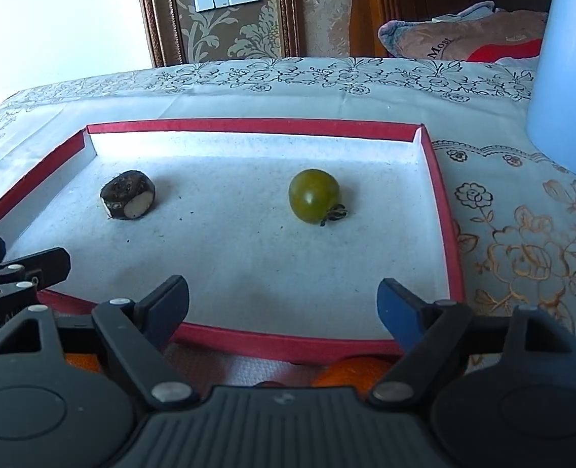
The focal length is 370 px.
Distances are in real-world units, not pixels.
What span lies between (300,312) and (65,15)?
868mm

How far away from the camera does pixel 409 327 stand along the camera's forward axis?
0.353ft

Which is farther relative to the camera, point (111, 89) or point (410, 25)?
point (410, 25)

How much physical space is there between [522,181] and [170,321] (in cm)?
27.9

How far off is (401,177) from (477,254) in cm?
8.9

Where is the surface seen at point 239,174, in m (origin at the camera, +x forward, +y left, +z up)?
(0.294, 0.038, 0.047)

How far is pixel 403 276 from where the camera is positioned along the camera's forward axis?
0.21m

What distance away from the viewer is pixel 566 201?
0.783 feet

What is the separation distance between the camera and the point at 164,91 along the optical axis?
0.47 meters

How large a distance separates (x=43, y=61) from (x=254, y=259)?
83.1 centimetres

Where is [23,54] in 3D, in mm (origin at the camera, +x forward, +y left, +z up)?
(650, 624, 401)

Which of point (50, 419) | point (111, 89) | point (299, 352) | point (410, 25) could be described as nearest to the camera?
point (50, 419)

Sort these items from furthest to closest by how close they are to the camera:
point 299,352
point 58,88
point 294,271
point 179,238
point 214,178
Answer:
point 58,88 → point 214,178 → point 179,238 → point 294,271 → point 299,352

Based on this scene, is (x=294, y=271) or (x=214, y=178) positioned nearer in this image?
(x=294, y=271)

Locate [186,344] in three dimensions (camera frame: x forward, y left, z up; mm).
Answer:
(179, 50, -56)

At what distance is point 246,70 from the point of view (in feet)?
1.66

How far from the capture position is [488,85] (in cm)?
42.1

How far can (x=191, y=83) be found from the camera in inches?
19.18

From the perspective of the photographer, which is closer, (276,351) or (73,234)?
(276,351)

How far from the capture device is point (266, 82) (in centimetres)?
46.0

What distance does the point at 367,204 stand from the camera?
0.837 feet

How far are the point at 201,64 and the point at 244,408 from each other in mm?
590

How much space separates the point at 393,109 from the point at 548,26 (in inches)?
7.55
